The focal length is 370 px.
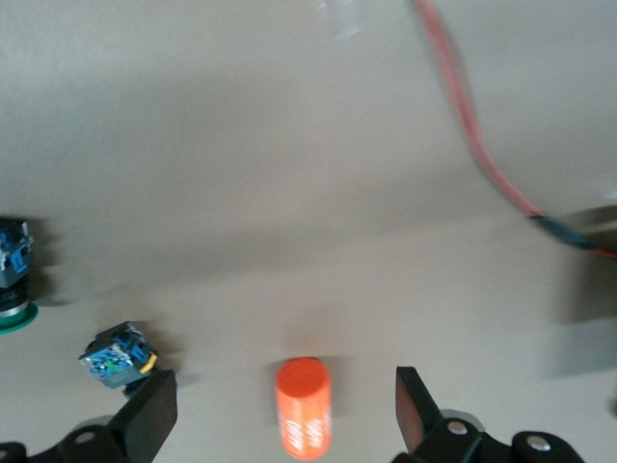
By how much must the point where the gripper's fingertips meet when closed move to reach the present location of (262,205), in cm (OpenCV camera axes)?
(-2.5, -8.4, 10.3)

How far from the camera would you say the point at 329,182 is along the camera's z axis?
0.26 metres

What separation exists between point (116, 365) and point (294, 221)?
18.1cm

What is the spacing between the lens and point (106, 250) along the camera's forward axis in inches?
10.90

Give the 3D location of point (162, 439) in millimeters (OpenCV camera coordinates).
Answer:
(-55, 75, 137)

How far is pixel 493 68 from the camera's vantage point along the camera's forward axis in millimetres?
234

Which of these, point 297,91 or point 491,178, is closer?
point 297,91

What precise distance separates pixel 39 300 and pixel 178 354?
118 millimetres

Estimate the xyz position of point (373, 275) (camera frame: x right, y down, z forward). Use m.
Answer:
(0.050, 0.032, 0.301)

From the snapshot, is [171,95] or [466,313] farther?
[466,313]

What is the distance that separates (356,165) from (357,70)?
6.0 centimetres

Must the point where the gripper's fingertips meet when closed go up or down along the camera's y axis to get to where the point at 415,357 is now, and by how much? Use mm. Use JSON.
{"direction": "down", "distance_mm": 51}

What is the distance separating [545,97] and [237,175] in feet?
0.69

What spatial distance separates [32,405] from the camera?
1.132 ft

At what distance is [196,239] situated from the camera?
0.908 ft

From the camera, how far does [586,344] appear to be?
0.35 metres

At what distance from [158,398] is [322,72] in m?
0.20

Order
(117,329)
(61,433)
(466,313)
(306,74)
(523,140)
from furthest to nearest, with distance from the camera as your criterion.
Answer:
1. (61,433)
2. (466,313)
3. (117,329)
4. (523,140)
5. (306,74)

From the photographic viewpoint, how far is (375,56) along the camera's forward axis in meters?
0.23

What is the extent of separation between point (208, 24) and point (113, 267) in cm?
18.6

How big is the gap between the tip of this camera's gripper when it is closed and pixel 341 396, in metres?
0.23

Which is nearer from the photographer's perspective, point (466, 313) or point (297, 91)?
point (297, 91)

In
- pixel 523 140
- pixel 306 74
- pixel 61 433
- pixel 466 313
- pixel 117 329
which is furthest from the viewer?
pixel 61 433

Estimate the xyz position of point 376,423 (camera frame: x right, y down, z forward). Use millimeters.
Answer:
(68, 196, 387)

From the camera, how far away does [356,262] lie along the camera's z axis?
295 millimetres

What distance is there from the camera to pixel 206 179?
0.26 meters

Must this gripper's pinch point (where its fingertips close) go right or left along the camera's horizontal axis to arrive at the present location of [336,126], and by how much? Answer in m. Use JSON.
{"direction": "right", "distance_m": 0.027}
